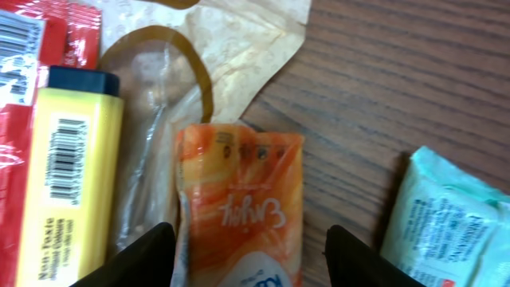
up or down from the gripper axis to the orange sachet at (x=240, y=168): up
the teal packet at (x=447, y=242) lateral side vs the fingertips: right
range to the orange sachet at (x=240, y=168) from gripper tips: 1.0 in
